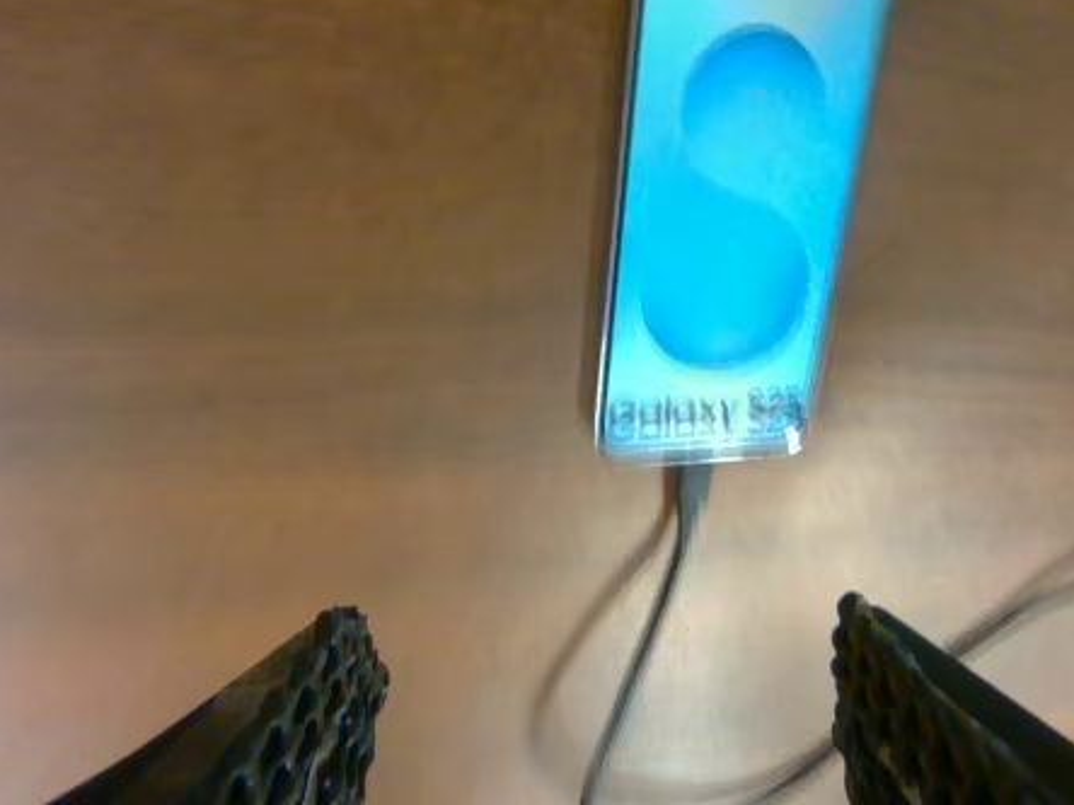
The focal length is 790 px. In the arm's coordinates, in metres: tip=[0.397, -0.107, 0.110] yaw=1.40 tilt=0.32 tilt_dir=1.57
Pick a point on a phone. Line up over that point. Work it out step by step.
Phone: at (760, 6)
Where the gripper would land: (459, 314)
Gap right in the image ≈ 0.077 m
Gap up in the image ≈ 0.076 m
Image right, in the arm's axes = (cos(yaw), sin(yaw)) = (cos(1.40), sin(1.40)) = (0.170, 0.985)
Image up, in the arm's axes = (-sin(yaw), cos(yaw)) = (-0.985, 0.170)
Move = gap right × image right + gap up × image up = 0.077 × (0.170, 0.985) + 0.076 × (-0.985, 0.170) = (-0.062, 0.089) m
Target = tip + move = (0.397, -0.107) + (-0.062, 0.089) = (0.335, -0.018) m
Length of the move = √((-0.062)² + 0.089²) = 0.108 m
Lined up before moving (within 0.02 m)? 0.108 ≥ 0.02, so no
